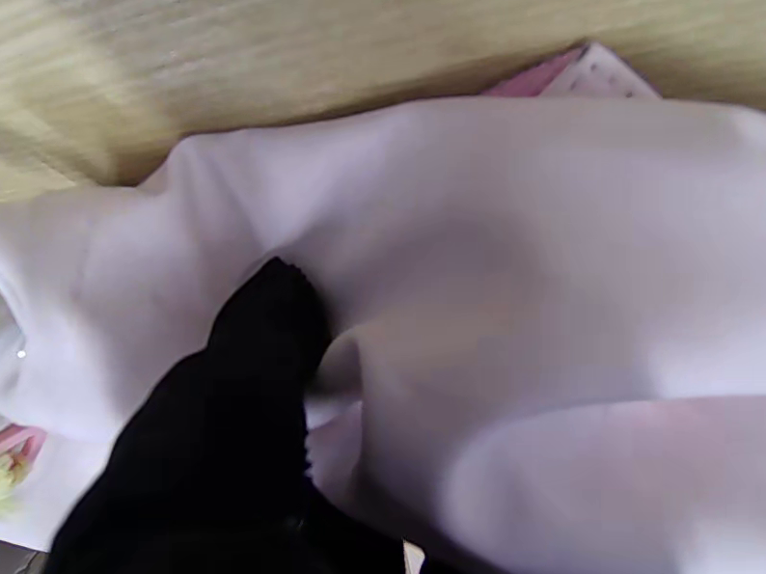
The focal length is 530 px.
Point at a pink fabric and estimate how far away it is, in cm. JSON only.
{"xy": [587, 284], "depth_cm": 9.5}
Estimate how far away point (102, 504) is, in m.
0.06
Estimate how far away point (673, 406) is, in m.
0.10
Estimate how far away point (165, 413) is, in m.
0.07
